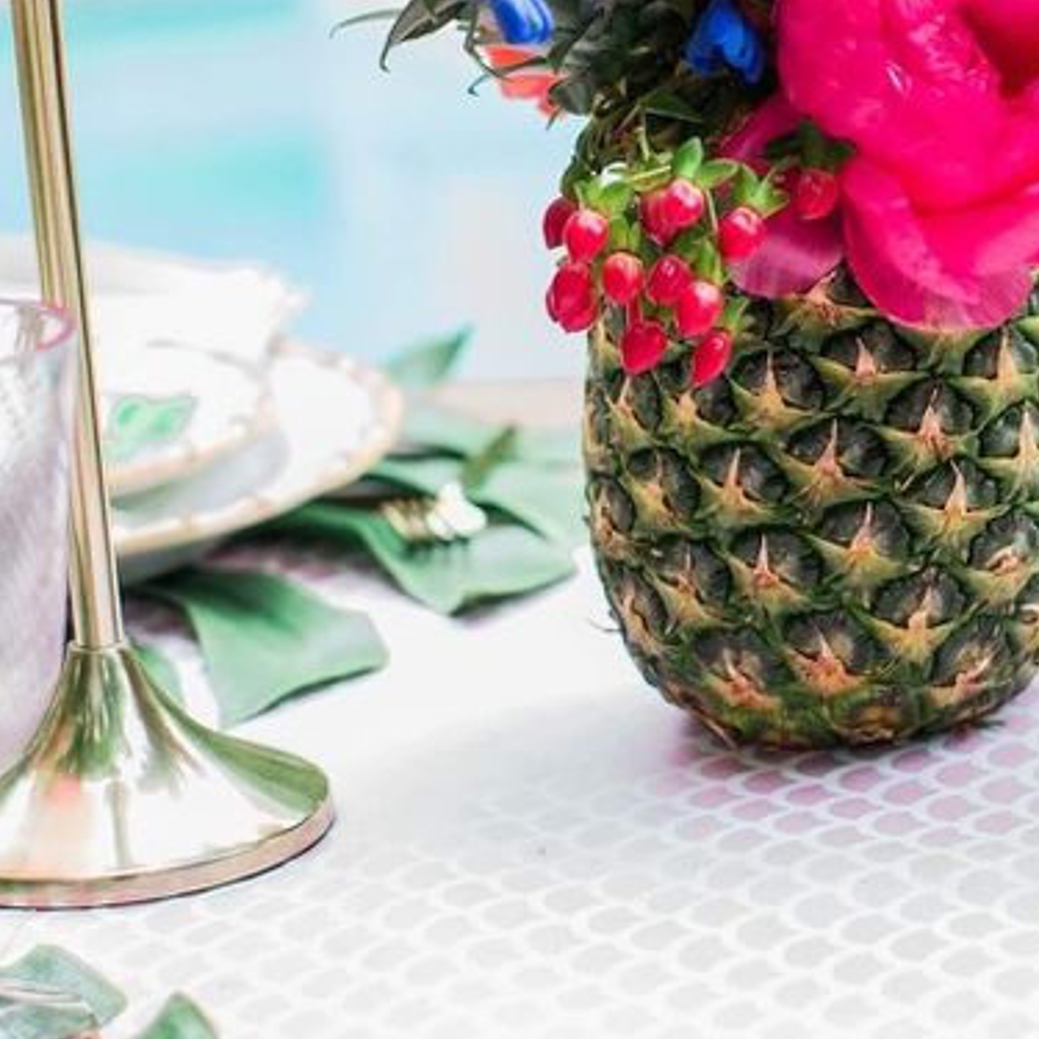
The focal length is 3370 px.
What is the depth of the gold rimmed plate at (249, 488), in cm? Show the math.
Endpoints: (131, 587), (364, 364)
Physical size: about 11.3 cm
Size in pixels = sqrt((364 - 131)^2 + (587 - 364)^2) = 323 px
Distance from the camera = focal length * physical size / size in pixels = 3370 * 11.3 / 323 = 117.9 cm
